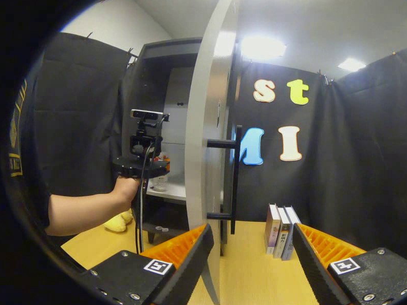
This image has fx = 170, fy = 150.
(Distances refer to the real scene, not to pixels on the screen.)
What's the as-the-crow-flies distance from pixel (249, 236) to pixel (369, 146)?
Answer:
Approximately 900 mm.
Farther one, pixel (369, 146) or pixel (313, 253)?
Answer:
Pixel (369, 146).
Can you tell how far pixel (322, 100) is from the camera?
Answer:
Approximately 1077 mm.
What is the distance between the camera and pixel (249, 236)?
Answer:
Approximately 670 mm.
